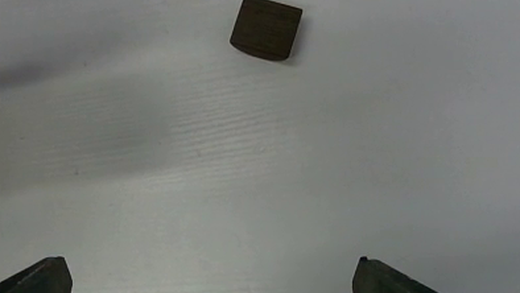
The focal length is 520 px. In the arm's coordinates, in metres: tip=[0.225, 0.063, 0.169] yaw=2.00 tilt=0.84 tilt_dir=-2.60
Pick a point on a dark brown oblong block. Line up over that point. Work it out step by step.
Dark brown oblong block: pixel (267, 24)
Going straight down, the gripper lands at: (248, 225)
Error right in the picture ~ 0.013 m
Error up in the picture ~ 0.117 m
Picture right, in the arm's axes = (cos(yaw), sin(yaw)) = (cos(2.00), sin(2.00)) = (-0.416, 0.909)
Picture up, in the arm's axes = (-sin(yaw), cos(yaw)) = (-0.909, -0.416)
Move = error right * picture right + error up * picture up = 0.013 * (-0.416, 0.909) + 0.117 * (-0.909, -0.416) = (-0.112, -0.037) m
Goal = tip + move = (0.225, 0.063) + (-0.112, -0.037) = (0.113, 0.026) m
Length of the move = sqrt((-0.112)**2 + (-0.037)**2) = 0.118 m
Lined up already (within 0.02 m)? 0.118 >= 0.02, so no
